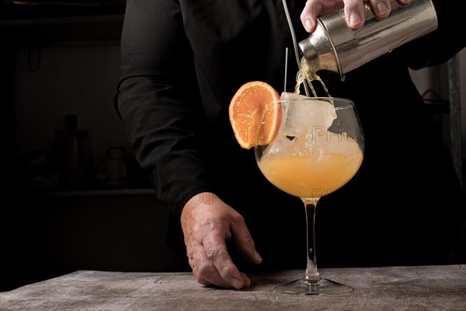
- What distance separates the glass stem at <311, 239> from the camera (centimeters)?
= 90.1
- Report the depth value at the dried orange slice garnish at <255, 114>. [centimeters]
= 95.2
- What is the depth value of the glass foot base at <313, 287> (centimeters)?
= 87.4
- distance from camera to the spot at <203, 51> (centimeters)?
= 119.3
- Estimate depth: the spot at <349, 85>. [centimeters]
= 118.4
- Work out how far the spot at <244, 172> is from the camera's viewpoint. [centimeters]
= 120.1
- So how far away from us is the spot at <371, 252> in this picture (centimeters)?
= 122.7
